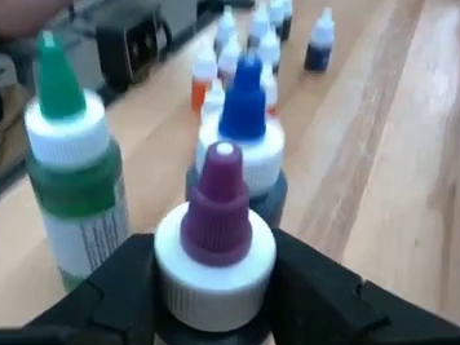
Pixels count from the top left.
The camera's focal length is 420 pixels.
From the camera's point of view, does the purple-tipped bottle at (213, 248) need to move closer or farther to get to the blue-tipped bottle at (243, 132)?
farther
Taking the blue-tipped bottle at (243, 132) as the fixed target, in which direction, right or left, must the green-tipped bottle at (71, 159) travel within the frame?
right
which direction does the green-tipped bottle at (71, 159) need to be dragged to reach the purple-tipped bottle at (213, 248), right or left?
right
